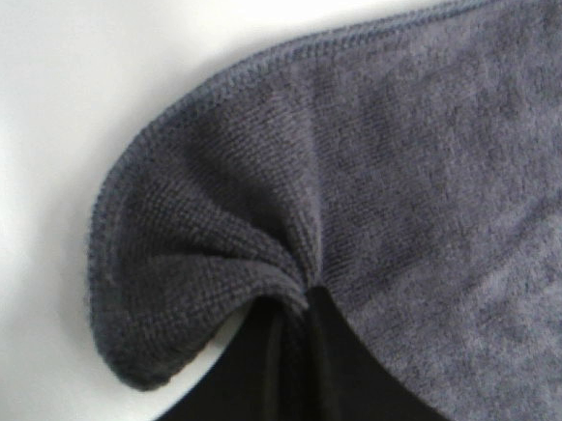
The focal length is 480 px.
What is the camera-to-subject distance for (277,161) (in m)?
0.126

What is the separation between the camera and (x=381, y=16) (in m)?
0.141

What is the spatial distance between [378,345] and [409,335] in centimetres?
1.2

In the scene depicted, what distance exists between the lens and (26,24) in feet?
0.357

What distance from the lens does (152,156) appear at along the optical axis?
0.118m

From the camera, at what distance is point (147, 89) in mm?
118

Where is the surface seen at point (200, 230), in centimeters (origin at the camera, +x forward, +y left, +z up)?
(12.2, 2.0, -0.5)

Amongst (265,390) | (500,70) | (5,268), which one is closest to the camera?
(265,390)

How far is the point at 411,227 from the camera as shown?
0.147m

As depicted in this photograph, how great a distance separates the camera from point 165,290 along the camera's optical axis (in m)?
0.120

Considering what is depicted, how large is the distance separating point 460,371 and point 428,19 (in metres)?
0.112

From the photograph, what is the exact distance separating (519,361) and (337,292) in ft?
0.259

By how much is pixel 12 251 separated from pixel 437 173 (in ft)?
0.390

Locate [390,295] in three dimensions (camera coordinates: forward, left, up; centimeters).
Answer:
(14.5, -3.3, -2.6)

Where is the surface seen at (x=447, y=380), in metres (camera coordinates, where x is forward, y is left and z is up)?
(0.156, -0.054, -0.055)

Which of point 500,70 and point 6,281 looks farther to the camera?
point 500,70

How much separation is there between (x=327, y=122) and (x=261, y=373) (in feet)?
0.257

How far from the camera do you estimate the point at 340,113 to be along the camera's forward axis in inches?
5.39

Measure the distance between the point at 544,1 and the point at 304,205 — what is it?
0.112 metres

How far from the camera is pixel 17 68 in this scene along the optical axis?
109 millimetres

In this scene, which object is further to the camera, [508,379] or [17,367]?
[508,379]

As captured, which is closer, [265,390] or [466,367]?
[265,390]

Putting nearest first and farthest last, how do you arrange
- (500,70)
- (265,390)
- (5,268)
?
(265,390) < (5,268) < (500,70)
